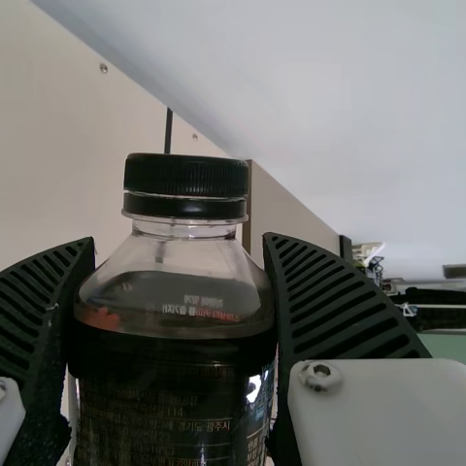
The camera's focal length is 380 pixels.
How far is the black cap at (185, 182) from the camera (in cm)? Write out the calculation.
True size ≈ 1.7 cm
Edges: (184, 218), (187, 156)
Size in the image = √((187 - 184)² + (218 - 156)²) = 62 px
Distance from the camera = focal length × true size / size in the image = 380 × 1.7 / 62 = 10.4 cm
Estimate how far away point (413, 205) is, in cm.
99.6
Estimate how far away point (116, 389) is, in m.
0.090
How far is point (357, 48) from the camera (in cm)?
53.9
